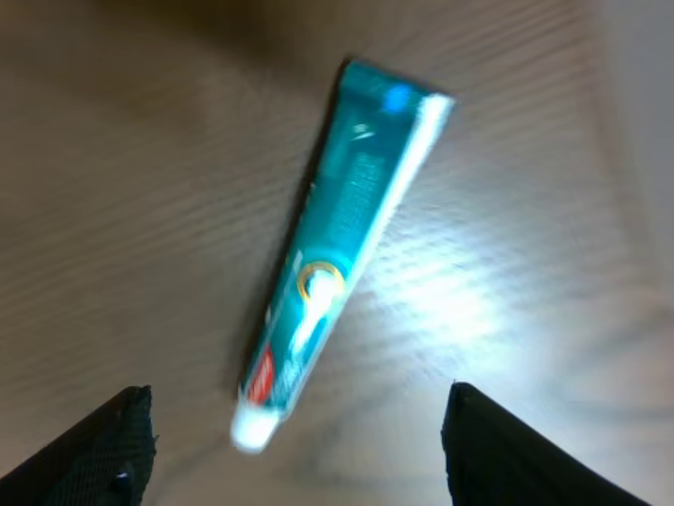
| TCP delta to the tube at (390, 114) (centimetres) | 3.0 right; 4.4 up; 6.8 forward |
